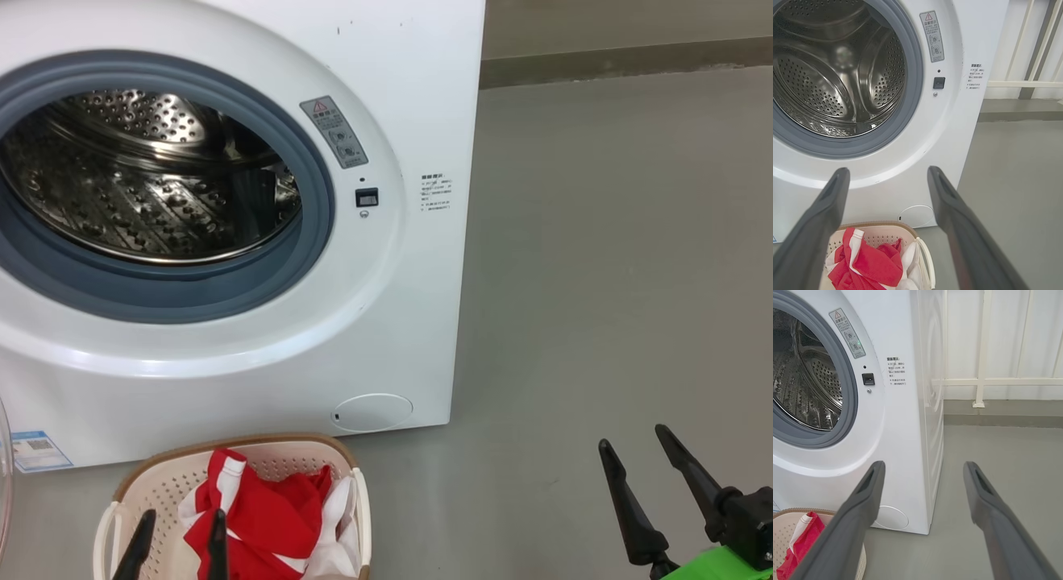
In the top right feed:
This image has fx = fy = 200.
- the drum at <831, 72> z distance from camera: 64.1 centimetres.
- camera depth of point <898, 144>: 44.7 centimetres.
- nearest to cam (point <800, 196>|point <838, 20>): Point <800, 196>.
